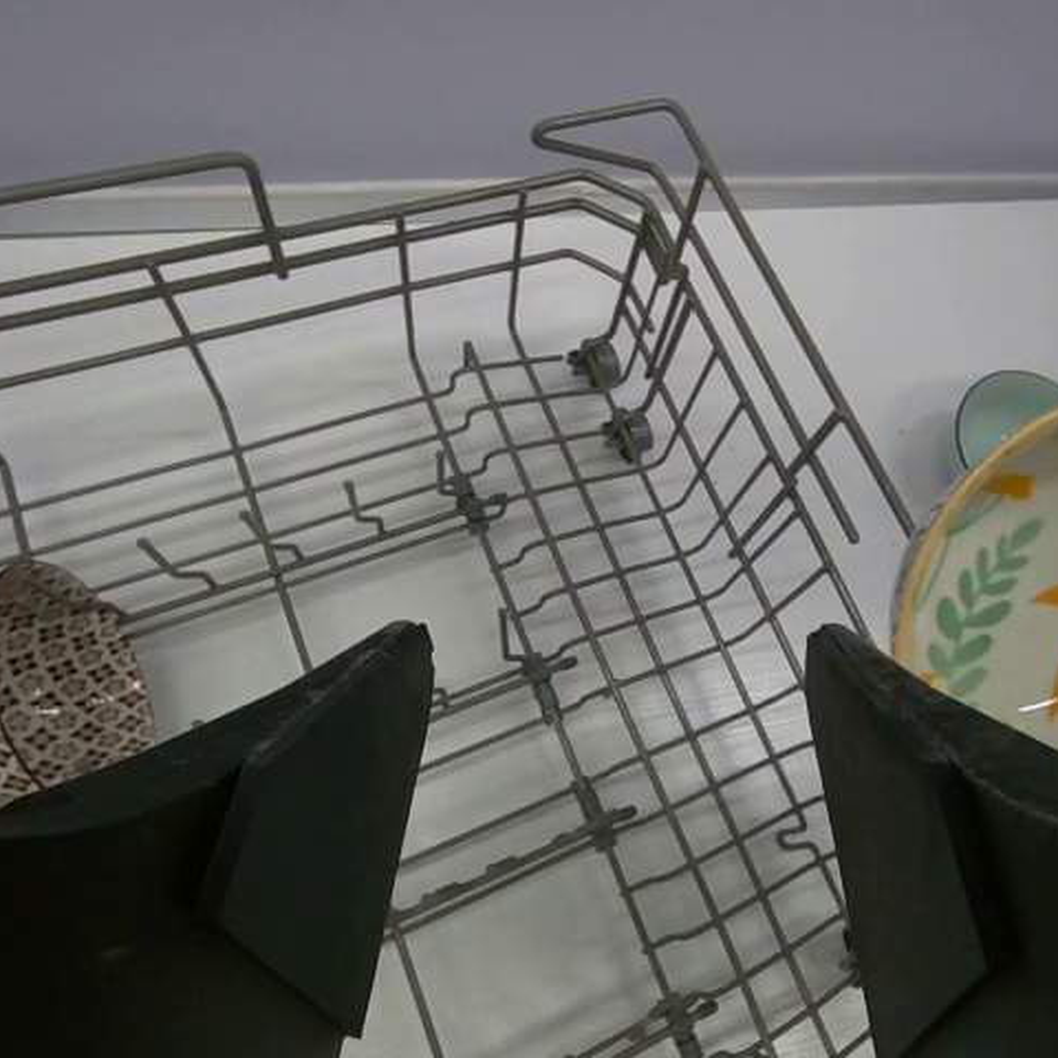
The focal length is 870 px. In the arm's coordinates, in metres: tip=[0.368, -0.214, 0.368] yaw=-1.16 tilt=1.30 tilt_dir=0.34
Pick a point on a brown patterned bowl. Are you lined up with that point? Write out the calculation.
Brown patterned bowl: at (47, 704)
Going straight down, the gripper lands at: (498, 813)
Error right in the image ≈ -0.210 m
Error up in the image ≈ 0.041 m
Image right, in the arm's axes = (cos(yaw), sin(yaw)) = (cos(-1.16), sin(-1.16)) = (0.399, -0.917)
Image up, in the arm's axes = (-sin(yaw), cos(yaw)) = (0.917, 0.399)
Move = error right × image right + error up × image up = -0.210 × (0.399, -0.917) + 0.041 × (0.917, 0.399) = (-0.046, 0.209) m
Goal = tip + move = (0.368, -0.214) + (-0.046, 0.209) = (0.322, -0.005) m
Length of the move = √((-0.046)² + 0.209²) = 0.214 m
Lined up (within 0.02 m)? 0.214 ≥ 0.02, so no
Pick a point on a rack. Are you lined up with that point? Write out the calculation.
Rack: at (274, 424)
Going straight down, the gripper lands at: (498, 813)
Error right in the image ≈ -0.142 m
Error up in the image ≈ 0.211 m
Image right, in the arm's axes = (cos(yaw), sin(yaw)) = (cos(-1.16), sin(-1.16)) = (0.399, -0.917)
Image up, in the arm's axes = (-sin(yaw), cos(yaw)) = (0.917, 0.399)
Move = error right × image right + error up × image up = -0.142 × (0.399, -0.917) + 0.211 × (0.917, 0.399) = (0.137, 0.214) m
Goal = tip + move = (0.368, -0.214) + (0.137, 0.214) = (0.505, 0.000) m
Length of the move = √(0.137² + 0.214²) = 0.254 m
Lined up (within 0.02 m)? 0.254 ≥ 0.02, so no
